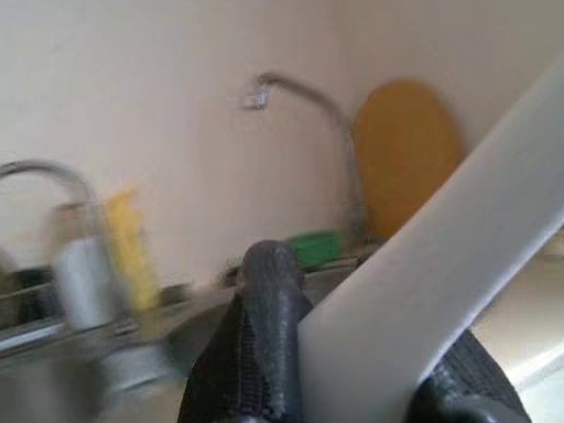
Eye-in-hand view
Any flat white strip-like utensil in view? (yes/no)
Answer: Yes
